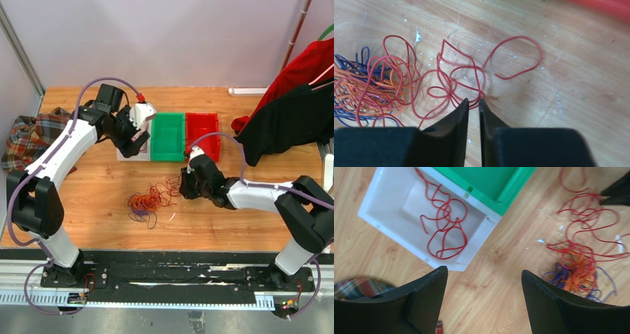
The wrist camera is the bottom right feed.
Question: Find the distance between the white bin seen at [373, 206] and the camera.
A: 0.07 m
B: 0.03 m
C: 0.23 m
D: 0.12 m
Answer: C

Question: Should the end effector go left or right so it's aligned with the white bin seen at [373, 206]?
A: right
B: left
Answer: B

